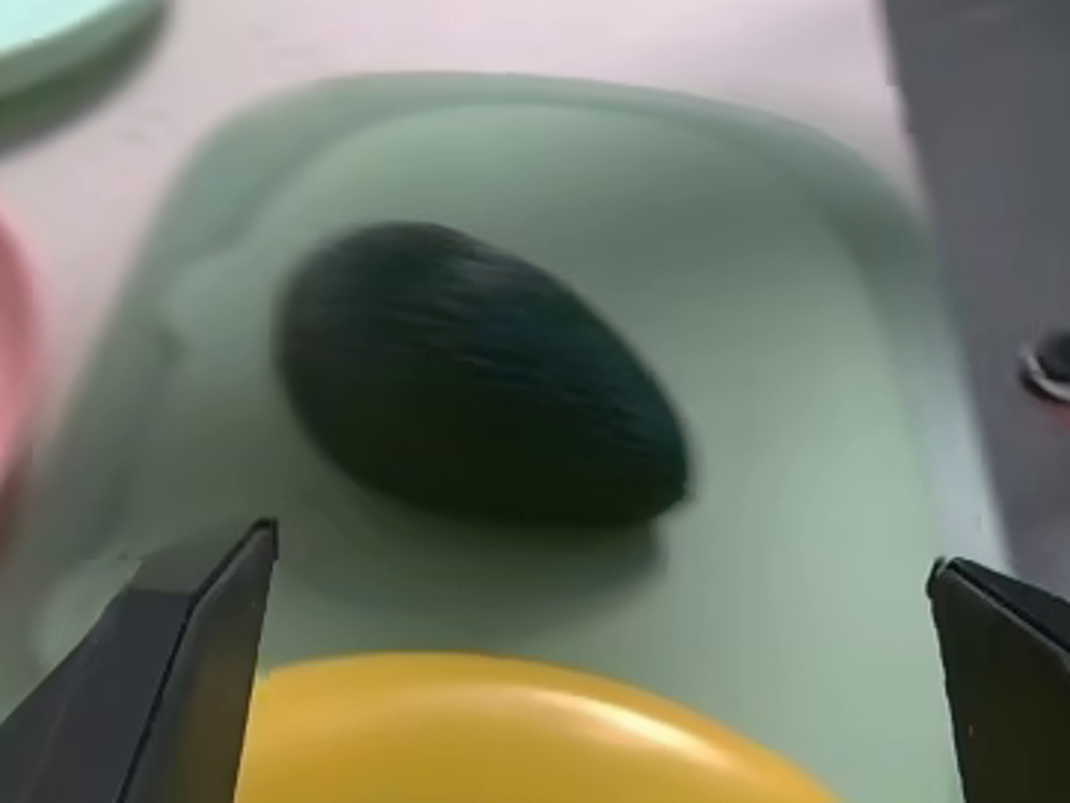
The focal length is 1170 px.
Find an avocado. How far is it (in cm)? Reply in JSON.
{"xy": [452, 377], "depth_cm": 19.9}
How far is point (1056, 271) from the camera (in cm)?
142.4
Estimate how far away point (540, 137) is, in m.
0.316
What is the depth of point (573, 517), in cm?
22.1
